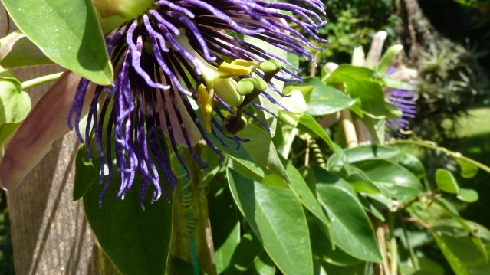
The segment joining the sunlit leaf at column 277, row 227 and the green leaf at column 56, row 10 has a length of 6.5 inches.
